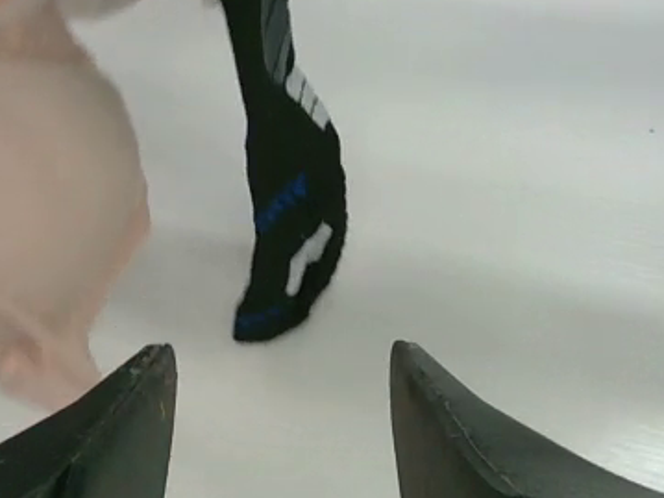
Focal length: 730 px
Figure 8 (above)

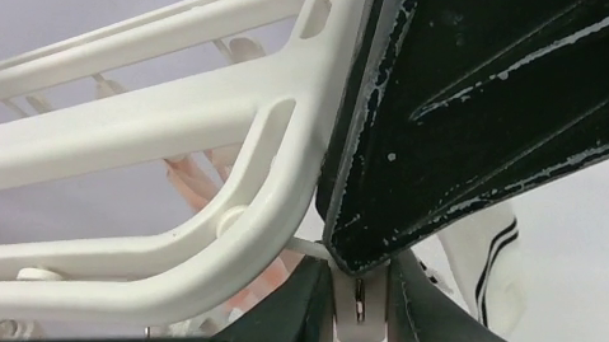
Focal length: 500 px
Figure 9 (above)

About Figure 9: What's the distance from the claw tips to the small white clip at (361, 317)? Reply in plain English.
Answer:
Distance is 25 mm.
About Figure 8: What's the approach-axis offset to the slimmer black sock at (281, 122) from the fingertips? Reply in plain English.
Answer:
Roughly 210 mm ahead of the tips.
